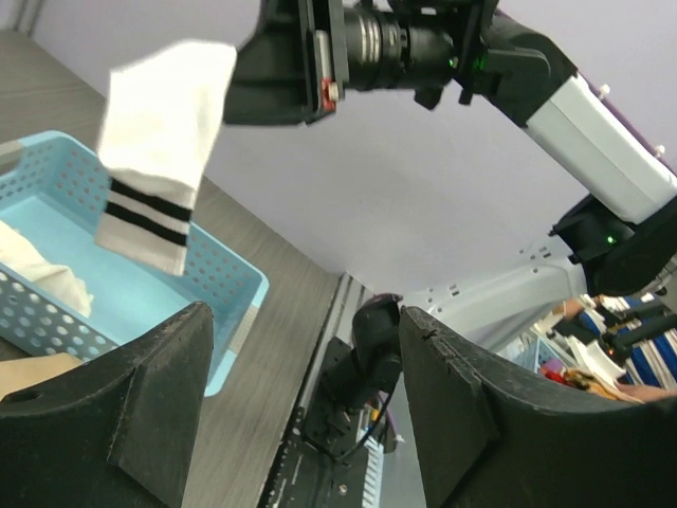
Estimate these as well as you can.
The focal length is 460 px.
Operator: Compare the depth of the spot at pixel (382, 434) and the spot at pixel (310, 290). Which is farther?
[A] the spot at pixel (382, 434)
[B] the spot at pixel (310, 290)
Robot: B
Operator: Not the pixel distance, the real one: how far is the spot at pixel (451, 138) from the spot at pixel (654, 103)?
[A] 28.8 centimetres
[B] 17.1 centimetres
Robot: A
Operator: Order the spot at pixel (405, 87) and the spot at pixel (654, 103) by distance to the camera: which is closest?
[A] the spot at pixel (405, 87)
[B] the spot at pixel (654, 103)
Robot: A
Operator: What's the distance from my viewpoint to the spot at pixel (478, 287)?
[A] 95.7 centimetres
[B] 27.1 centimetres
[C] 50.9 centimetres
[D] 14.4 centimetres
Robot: C
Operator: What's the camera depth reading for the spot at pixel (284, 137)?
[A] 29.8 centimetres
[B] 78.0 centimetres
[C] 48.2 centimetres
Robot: B
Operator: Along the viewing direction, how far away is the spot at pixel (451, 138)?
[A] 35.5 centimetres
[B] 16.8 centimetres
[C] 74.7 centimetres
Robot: C
